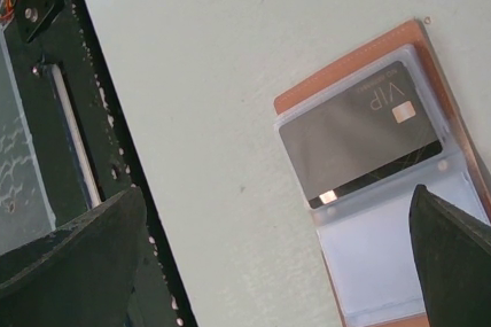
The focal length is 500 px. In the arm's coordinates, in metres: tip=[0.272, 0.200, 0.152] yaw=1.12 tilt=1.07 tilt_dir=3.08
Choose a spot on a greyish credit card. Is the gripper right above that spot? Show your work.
Greyish credit card: pixel (363, 138)
Going straight down, the gripper lands at: (429, 187)
Gap right in the image ~ -0.032 m
Gap up in the image ~ 0.027 m
Image right, in the arm's axes = (cos(yaw), sin(yaw)) = (cos(1.12), sin(1.12)) = (0.436, 0.900)
Image up, in the arm's axes = (-sin(yaw), cos(yaw)) = (-0.900, 0.436)
Move = gap right * image right + gap up * image up = -0.032 * (0.436, 0.900) + 0.027 * (-0.900, 0.436) = (-0.038, -0.017) m
Goal = tip + move = (0.272, 0.200) + (-0.038, -0.017) = (0.234, 0.183) m
Distance to move = sqrt((-0.038)**2 + (-0.017)**2) = 0.042 m
Lined up (within 0.02 m)? 0.042 >= 0.02, so no
